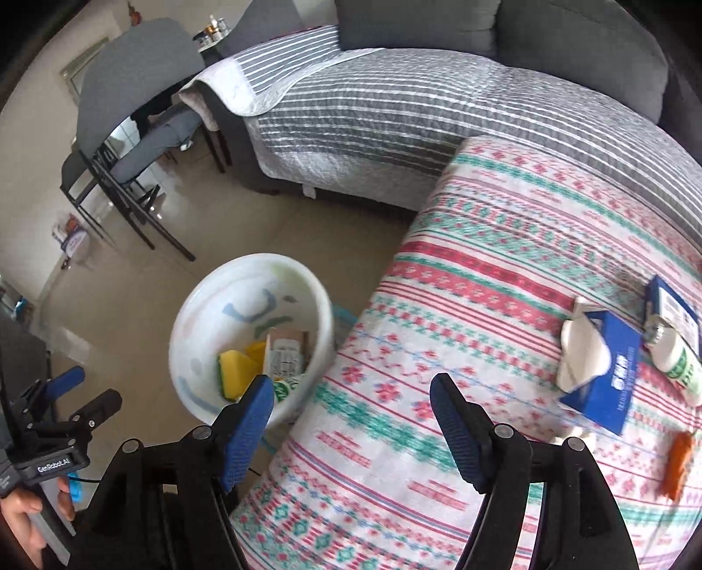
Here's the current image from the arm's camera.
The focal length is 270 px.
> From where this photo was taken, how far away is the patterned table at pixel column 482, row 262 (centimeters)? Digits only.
20.6
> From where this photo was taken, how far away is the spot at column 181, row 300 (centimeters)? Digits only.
72.5
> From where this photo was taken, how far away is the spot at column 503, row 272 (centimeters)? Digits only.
19.9
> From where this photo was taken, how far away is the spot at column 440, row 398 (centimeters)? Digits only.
9.8
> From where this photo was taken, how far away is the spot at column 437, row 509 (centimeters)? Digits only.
12.8
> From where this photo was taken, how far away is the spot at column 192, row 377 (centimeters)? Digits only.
25.5
